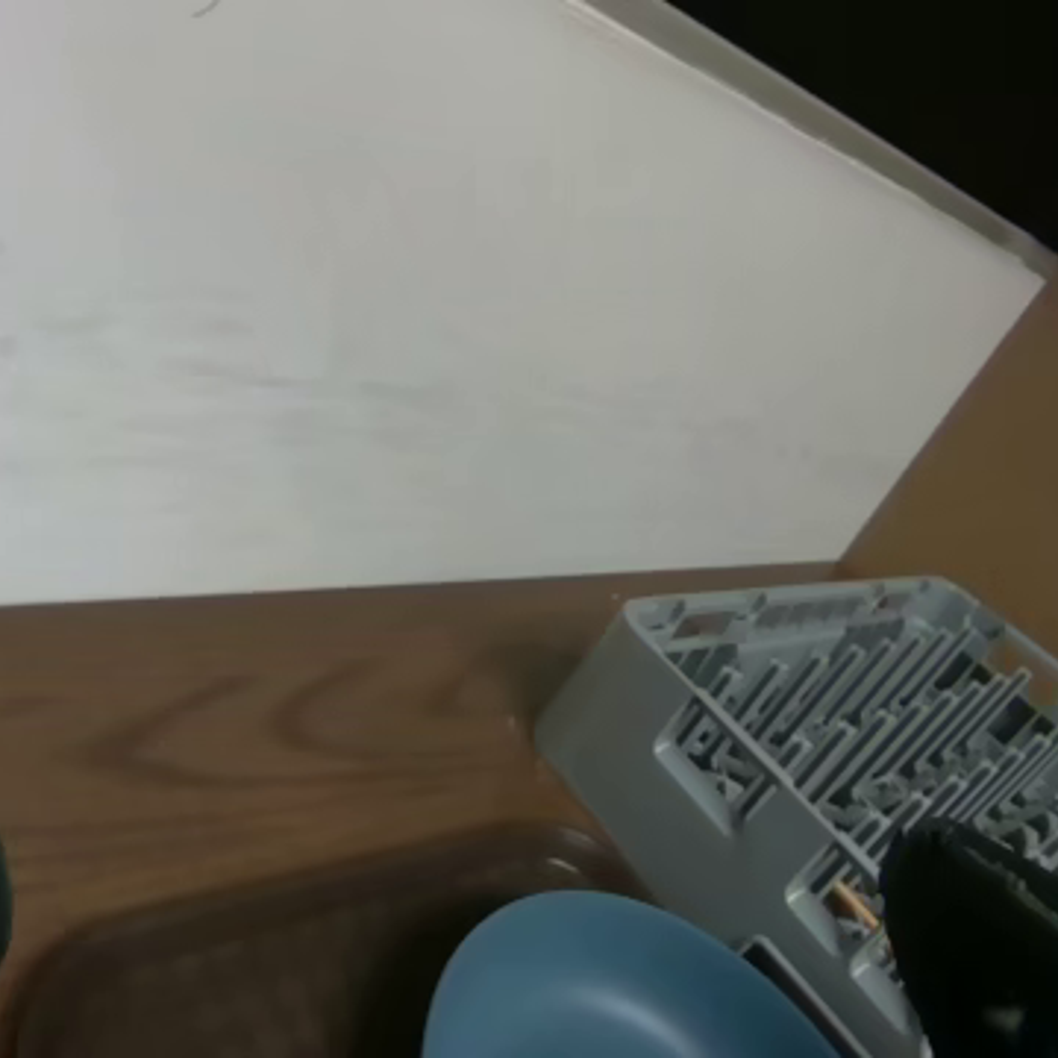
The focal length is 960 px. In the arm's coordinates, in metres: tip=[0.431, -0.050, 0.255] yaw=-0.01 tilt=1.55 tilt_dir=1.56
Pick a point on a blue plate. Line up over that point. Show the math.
Blue plate: at (589, 980)
Going straight down, the gripper lands: below the picture
Error right in the picture: about 0.171 m
Error up in the picture: about 0.206 m
Picture right, in the arm's axes = (cos(yaw), sin(yaw)) = (cos(-0.01), sin(-0.01)) = (1.000, -0.010)
Picture up, in the arm's axes = (-sin(yaw), cos(yaw)) = (0.010, 1.000)
Move = error right * picture right + error up * picture up = 0.171 * (1.000, -0.010) + 0.206 * (0.010, 1.000) = (0.173, 0.204) m
New position = tip + move = (0.431, -0.050) + (0.173, 0.204) = (0.604, 0.154) m
Length of the move = sqrt(0.173^2 + 0.204^2) = 0.267 m
Lined up to begin with (within 0.02 m)? 0.267 >= 0.02, so no
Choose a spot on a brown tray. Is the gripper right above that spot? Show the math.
Brown tray: at (280, 968)
Going straight down, the gripper lands: below the picture
Error right in the picture: about 0.042 m
Error up in the picture: about 0.187 m
Picture right, in the arm's axes = (cos(yaw), sin(yaw)) = (cos(-0.01), sin(-0.01)) = (1.000, -0.010)
Picture up, in the arm's axes = (-sin(yaw), cos(yaw)) = (0.010, 1.000)
Move = error right * picture right + error up * picture up = 0.042 * (1.000, -0.010) + 0.187 * (0.010, 1.000) = (0.044, 0.187) m
New position = tip + move = (0.431, -0.050) + (0.044, 0.187) = (0.475, 0.137) m
Length of the move = sqrt(0.044^2 + 0.187^2) = 0.192 m
Lined up (within 0.02 m)? 0.192 >= 0.02, so no
